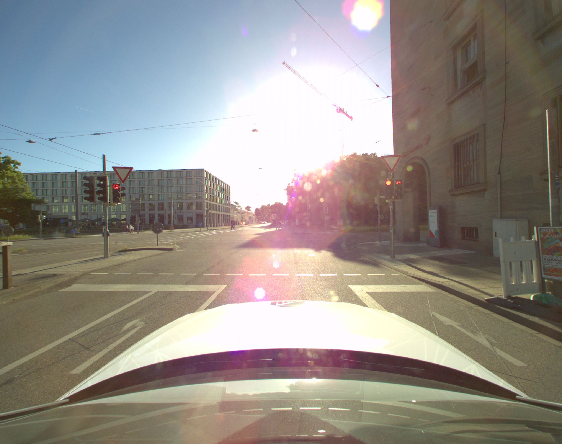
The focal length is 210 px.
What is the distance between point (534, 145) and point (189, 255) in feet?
42.9

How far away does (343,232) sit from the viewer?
2456 centimetres

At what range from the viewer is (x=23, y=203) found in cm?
3720

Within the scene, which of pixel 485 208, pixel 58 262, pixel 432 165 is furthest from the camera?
pixel 432 165

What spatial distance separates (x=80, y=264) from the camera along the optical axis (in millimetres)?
7669

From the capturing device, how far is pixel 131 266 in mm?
7447

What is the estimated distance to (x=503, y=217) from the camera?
724 cm

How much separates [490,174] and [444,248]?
11.0 ft

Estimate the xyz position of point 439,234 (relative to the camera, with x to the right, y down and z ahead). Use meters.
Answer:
(7.18, 0.64, 9.76)

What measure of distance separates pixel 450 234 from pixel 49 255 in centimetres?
2025

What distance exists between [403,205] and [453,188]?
14.0 ft

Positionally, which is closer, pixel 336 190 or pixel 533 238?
pixel 533 238

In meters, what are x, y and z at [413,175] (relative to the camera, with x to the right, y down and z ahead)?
(8.17, -2.82, 13.36)

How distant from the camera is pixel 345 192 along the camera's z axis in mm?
41923

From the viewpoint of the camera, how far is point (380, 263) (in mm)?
7797

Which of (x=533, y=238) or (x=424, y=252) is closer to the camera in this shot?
(x=533, y=238)

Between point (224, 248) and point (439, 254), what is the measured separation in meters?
10.6

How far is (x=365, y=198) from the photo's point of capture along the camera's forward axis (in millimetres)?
43302

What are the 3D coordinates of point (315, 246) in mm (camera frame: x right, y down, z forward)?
(1887, 1613, 13169)

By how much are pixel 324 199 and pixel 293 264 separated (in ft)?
119

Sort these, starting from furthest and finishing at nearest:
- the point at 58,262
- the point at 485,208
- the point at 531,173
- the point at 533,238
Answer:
1. the point at 58,262
2. the point at 485,208
3. the point at 531,173
4. the point at 533,238

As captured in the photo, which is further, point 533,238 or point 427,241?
point 427,241

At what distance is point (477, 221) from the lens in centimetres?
822
